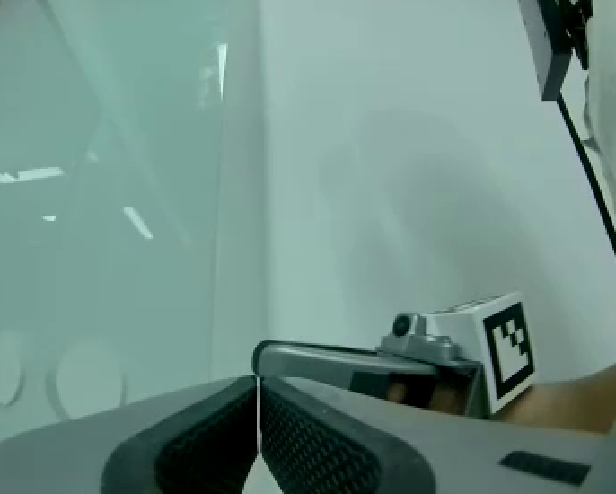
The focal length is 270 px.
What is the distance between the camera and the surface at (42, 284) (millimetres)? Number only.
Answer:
328
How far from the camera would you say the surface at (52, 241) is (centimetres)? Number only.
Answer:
35.3
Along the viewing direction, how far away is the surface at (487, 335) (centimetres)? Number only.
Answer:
15.6
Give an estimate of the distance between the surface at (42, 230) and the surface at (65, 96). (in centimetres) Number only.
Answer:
40.3
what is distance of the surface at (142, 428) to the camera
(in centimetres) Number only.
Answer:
5.9
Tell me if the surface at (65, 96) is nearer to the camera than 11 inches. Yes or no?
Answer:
No.
